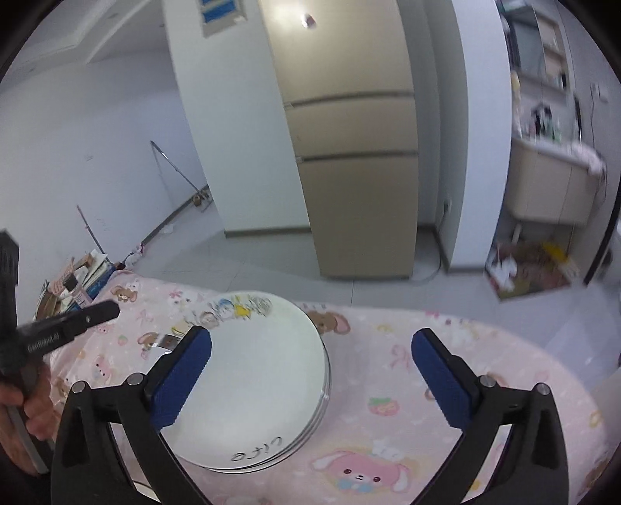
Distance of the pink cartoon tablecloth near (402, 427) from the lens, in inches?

Maybe 6.7 in.

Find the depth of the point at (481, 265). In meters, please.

The camera is 1.156 m from the point at (481, 265).

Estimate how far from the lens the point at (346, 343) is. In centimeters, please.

Somewhere near 26.0 cm.

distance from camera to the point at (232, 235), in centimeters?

Roughly 201.2 cm from the viewpoint.

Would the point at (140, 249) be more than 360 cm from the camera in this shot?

No

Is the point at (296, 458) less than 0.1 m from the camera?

No

